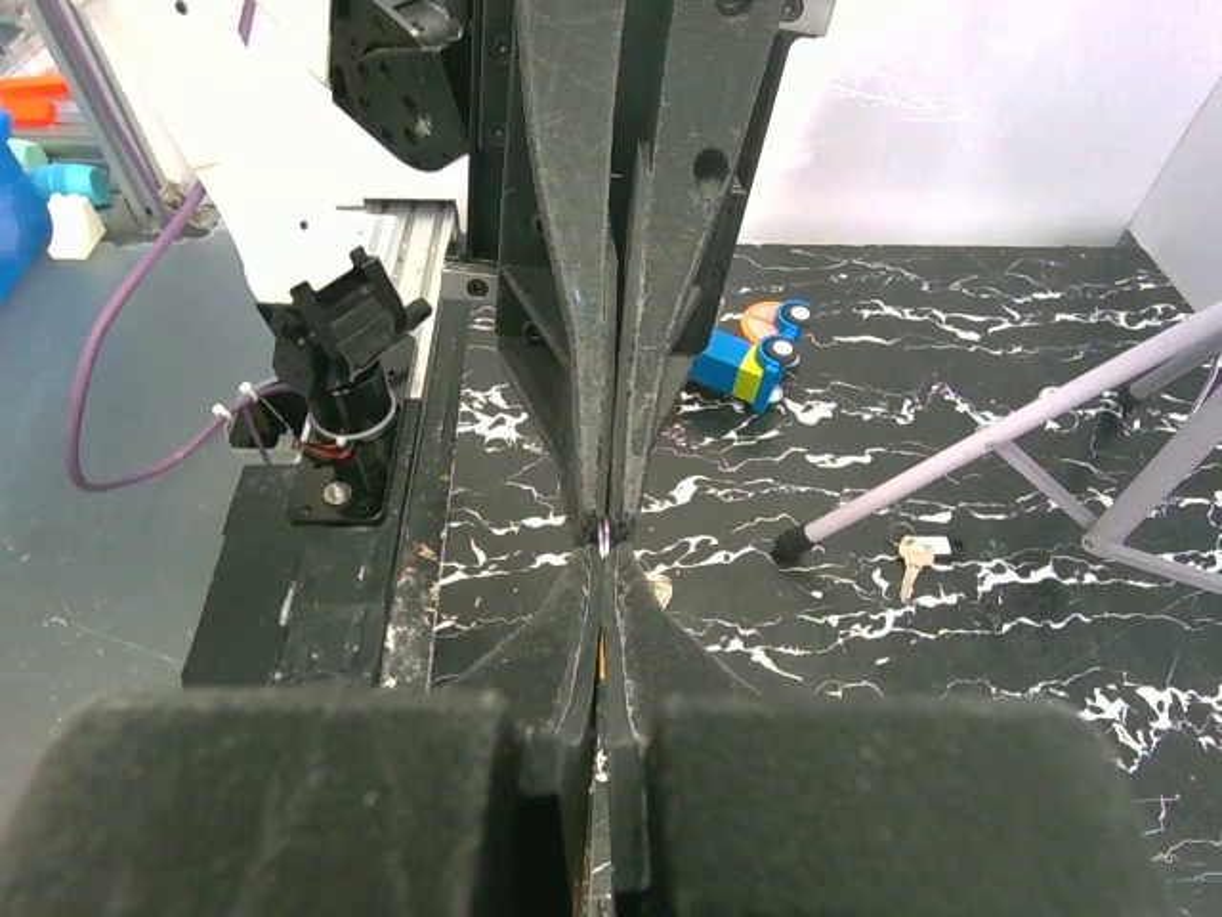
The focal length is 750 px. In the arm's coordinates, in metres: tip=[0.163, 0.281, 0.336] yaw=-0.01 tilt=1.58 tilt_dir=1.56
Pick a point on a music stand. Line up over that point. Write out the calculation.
Music stand: pixel (995, 444)
Going straight down, the gripper lands at: (580, 907)
Error right in the picture: about 0.231 m
Error up in the picture: about 0.209 m
Picture right, in the arm's axes = (cos(yaw), sin(yaw)) = (cos(-0.01), sin(-0.01)) = (1.000, -0.010)
Picture up, in the arm's axes = (-sin(yaw), cos(yaw)) = (0.010, 1.000)
Move = error right * picture right + error up * picture up = 0.231 * (1.000, -0.010) + 0.209 * (0.010, 1.000) = (0.233, 0.207) m
Goal = tip + move = (0.163, 0.281) + (0.233, 0.207) = (0.396, 0.488) m
Distance to move = sqrt(0.233^2 + 0.207^2) = 0.312 m
Lined up before moving (within 0.02 m)? 0.312 >= 0.02, so no
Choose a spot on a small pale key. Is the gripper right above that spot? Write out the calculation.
Small pale key: pixel (917, 558)
Going straight down, the gripper lands at: (580, 907)
Error right in the picture: about 0.233 m
Error up in the picture: about 0.216 m
Picture right, in the arm's axes = (cos(yaw), sin(yaw)) = (cos(-0.01), sin(-0.01)) = (1.000, -0.010)
Picture up, in the arm's axes = (-sin(yaw), cos(yaw)) = (0.010, 1.000)
Move = error right * picture right + error up * picture up = 0.233 * (1.000, -0.010) + 0.216 * (0.010, 1.000) = (0.235, 0.214) m
Goal = tip + move = (0.163, 0.281) + (0.235, 0.214) = (0.398, 0.495) m
Distance to move = sqrt(0.235^2 + 0.214^2) = 0.318 m
Lined up (within 0.02 m)? 0.318 >= 0.02, so no
